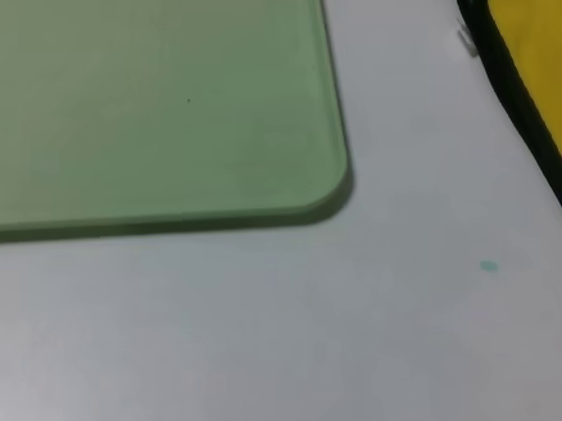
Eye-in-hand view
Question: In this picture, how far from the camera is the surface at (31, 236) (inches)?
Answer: 16.3 in

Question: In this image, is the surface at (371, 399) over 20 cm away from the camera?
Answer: Yes

